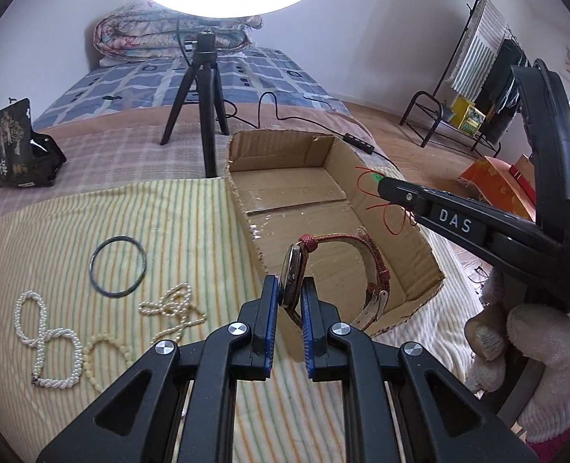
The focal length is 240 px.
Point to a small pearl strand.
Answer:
[173,307]

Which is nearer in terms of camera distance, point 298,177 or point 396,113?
point 298,177

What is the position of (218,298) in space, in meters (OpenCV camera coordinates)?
(-0.062, 0.063, 0.208)

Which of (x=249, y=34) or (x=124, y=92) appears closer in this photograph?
(x=124, y=92)

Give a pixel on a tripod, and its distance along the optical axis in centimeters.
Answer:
[206, 96], 24.8 centimeters

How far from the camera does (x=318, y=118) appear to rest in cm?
50.0

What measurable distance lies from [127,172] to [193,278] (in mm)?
196

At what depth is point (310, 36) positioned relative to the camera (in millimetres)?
1160

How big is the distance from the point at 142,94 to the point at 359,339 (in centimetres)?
67.6

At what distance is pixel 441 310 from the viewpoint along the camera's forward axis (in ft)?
0.83

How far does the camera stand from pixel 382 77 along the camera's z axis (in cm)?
148.3

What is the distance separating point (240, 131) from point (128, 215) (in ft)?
0.56

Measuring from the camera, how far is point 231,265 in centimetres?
23.0

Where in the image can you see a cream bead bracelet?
(108, 355)

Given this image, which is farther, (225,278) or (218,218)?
(218,218)

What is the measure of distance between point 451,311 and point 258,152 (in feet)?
1.15

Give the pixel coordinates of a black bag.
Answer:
[10, 146]

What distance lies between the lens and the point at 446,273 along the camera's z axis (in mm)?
296

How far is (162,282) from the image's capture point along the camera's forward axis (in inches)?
7.98

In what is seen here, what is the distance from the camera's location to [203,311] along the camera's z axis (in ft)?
0.64

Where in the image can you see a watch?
(292, 277)

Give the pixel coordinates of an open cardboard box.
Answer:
(244, 207)

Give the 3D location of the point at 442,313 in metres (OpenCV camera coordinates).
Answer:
(0.211, 0.112, 0.252)
